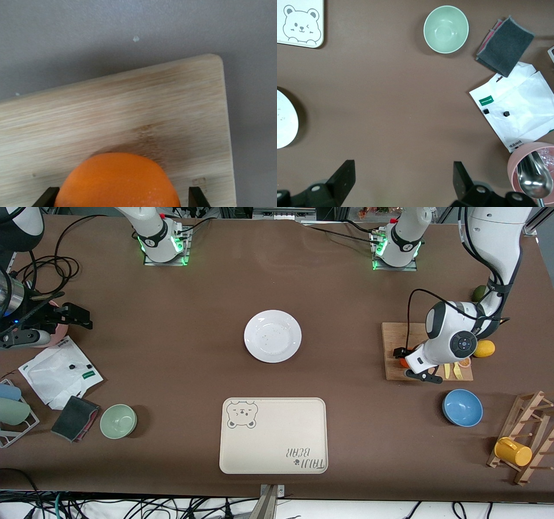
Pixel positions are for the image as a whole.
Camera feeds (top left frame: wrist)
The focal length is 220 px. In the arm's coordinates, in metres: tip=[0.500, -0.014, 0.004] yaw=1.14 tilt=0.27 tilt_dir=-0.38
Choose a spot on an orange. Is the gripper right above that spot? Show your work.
Orange: pixel (119, 201)
Where the gripper would land: (125, 183)
Offset right in the picture ≈ 0.001 m
Offset up in the picture ≈ 0.034 m (as if seen from straight overhead; perspective puts the point's pixel below the landing spot)
Picture right, in the arm's axes = (cos(yaw), sin(yaw)) = (cos(1.14), sin(1.14)) = (0.418, 0.909)
Picture up, in the arm's axes = (-sin(yaw), cos(yaw)) = (-0.909, 0.418)
Move = offset right × picture right + offset up × picture up = 0.001 × (0.418, 0.909) + 0.034 × (-0.909, 0.418) = (-0.030, 0.015) m
Target = tip + move = (0.500, -0.014) + (-0.030, 0.015) = (0.470, 0.001) m
Distance to move = √((-0.030)² + 0.015²) = 0.034 m
Lined up (within 0.02 m)? 0.034 ≥ 0.02, so no
